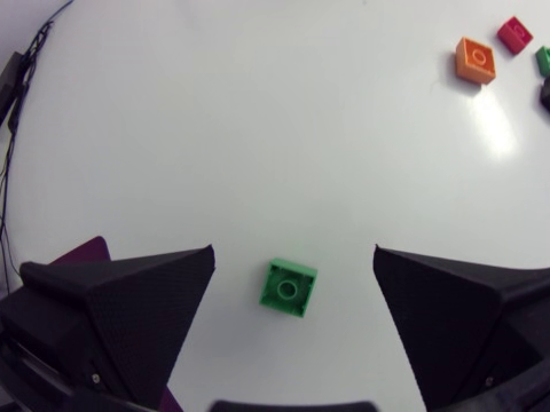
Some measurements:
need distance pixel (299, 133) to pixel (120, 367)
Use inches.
Approx. 7.1 in.
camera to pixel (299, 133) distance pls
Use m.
Approx. 0.189 m.
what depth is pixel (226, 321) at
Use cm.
Approx. 19.9 cm.
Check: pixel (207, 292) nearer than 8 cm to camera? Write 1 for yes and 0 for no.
0
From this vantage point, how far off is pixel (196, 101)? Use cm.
Approx. 20.9 cm.
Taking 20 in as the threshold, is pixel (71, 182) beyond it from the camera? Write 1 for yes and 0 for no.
0
